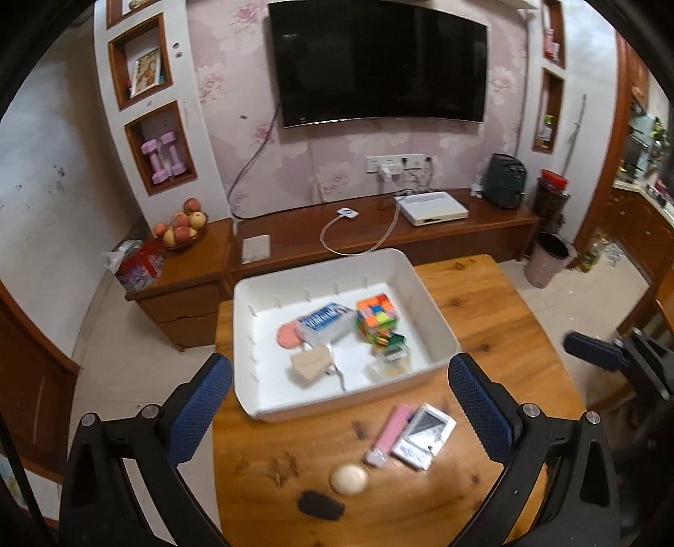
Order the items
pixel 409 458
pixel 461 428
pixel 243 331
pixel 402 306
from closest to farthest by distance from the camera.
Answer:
pixel 409 458, pixel 461 428, pixel 243 331, pixel 402 306

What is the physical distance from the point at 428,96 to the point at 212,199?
1157mm

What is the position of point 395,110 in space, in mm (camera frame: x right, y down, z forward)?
(274, -802, 1004)

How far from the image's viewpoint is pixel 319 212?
51.36 inches

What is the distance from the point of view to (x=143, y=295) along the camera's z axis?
2.777 feet

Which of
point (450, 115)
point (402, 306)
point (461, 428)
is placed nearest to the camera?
point (461, 428)

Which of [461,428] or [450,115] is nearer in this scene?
[461,428]

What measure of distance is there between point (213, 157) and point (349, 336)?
0.987 metres

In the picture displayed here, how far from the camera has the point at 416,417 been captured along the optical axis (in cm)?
32.3

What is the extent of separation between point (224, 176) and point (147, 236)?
0.491m

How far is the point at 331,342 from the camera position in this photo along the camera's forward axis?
449mm

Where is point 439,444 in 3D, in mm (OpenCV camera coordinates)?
(141, 226, 288)

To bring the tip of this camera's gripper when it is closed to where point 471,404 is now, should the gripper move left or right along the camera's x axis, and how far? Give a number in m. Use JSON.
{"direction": "right", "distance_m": 0.051}

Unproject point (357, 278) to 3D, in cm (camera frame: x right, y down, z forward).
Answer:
(3.9, -0.5, 50.9)

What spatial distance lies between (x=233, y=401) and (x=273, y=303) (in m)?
0.205

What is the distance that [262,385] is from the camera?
1.290 feet

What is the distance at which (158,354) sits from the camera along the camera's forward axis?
3.826ft

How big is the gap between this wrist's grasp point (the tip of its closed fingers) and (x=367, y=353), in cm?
31.1

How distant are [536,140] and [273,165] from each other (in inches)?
65.28

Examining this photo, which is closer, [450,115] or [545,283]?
[450,115]

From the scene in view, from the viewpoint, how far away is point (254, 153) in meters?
1.077

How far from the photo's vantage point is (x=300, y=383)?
0.396 m

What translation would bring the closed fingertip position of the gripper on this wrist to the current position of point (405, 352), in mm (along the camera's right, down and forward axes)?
(102, 72, 238)

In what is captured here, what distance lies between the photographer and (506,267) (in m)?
1.447

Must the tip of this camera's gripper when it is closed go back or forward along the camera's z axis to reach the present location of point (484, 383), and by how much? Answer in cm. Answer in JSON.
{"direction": "back", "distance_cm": 5.2}

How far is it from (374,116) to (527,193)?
4.154 ft

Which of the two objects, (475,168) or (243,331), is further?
(475,168)
